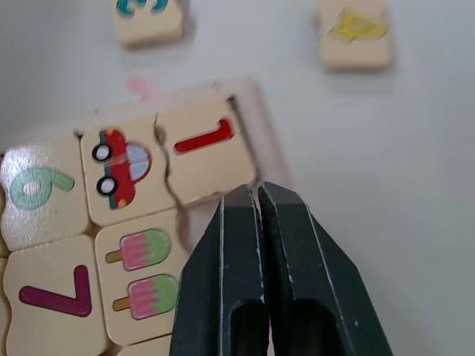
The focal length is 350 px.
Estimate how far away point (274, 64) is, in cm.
12.9
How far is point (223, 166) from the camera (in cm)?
11.4
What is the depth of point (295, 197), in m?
0.093
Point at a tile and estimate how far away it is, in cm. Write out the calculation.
Pixel: (57, 330)
Edge pixels: (12, 312), (100, 299)
Span in the image = sqrt((100 - 12)^2 + (312 - 299)^2) = 89 px
Actual span ≈ 2.7 cm
Depth = focal length * actual span / span in the image = 350 * 2.7 / 89 = 10.6 cm
